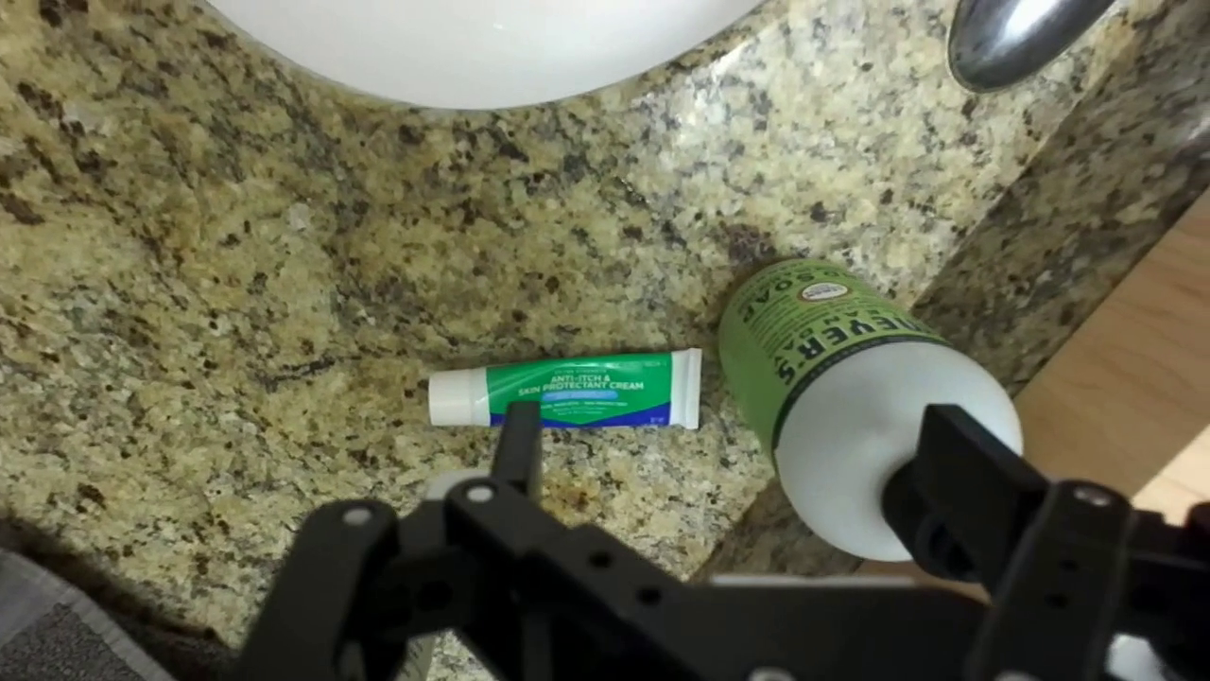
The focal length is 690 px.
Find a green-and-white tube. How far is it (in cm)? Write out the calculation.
Pixel: (582, 390)
Edges: (428, 386), (700, 388)
Size in the image = sqrt((700 - 428)^2 + (388 - 386)^2) = 272 px
Physical size ≈ 11.6 cm
Distance from the camera = focal length * physical size / size in the image = 690 * 11.6 / 272 = 29.4 cm
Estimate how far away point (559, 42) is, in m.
0.262
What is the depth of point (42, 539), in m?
0.327
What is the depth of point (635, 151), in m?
0.272
